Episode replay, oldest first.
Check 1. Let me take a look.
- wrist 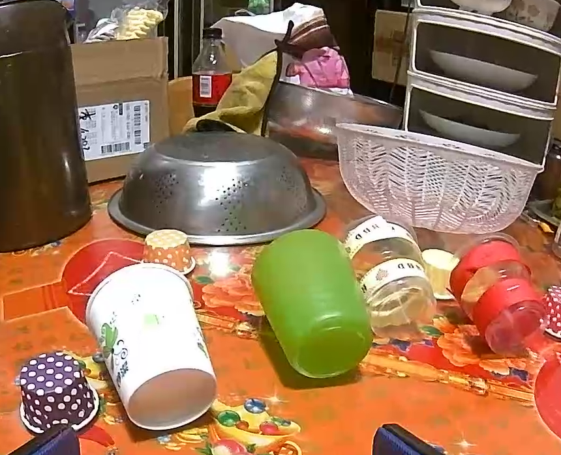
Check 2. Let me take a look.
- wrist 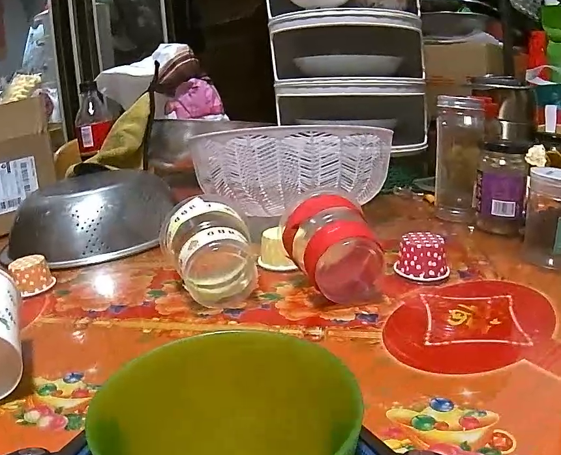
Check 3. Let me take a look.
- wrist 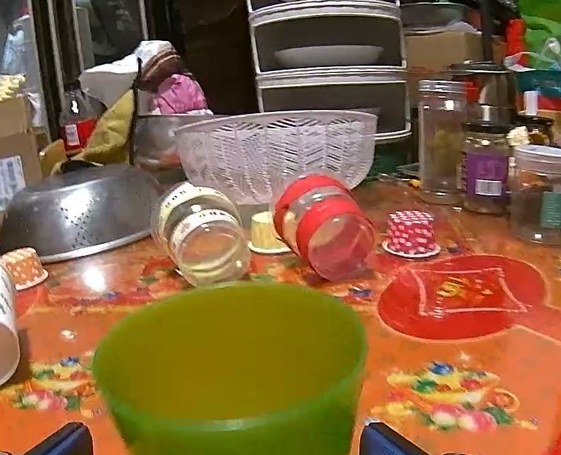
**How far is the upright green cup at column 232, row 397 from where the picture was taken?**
156 millimetres

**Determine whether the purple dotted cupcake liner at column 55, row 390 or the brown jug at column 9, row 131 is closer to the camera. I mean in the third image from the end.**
The purple dotted cupcake liner

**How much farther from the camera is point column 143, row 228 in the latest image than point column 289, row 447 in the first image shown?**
276 millimetres

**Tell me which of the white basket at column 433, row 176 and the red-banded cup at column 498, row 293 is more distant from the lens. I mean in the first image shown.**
The white basket

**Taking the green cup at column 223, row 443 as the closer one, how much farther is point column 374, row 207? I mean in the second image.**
485 millimetres

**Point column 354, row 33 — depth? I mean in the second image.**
659 millimetres

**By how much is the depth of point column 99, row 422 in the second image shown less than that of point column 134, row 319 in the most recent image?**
26 millimetres

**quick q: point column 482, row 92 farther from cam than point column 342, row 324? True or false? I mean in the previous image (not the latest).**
True

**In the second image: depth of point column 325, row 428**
138 millimetres

